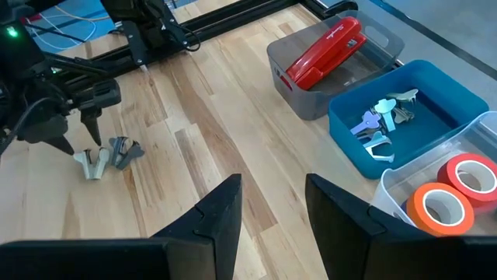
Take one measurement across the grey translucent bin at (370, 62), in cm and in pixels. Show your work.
Real size ≈ 20.8 cm
Opposite edges: (279, 91), (378, 24)
Apparent size = √((378 − 279)² + (91 − 24)²) = 120 px
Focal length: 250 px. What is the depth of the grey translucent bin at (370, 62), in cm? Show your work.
Depth = focal length × real size ÷ apparent size = 250 × 20.8 ÷ 120 = 43.3 cm
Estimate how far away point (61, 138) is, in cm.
39.3
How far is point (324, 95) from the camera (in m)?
0.382
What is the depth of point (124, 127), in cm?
48.2
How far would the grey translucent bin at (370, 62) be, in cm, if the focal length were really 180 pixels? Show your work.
Depth = focal length × real size ÷ apparent size = 180 × 20.8 ÷ 120 = 31.2 cm
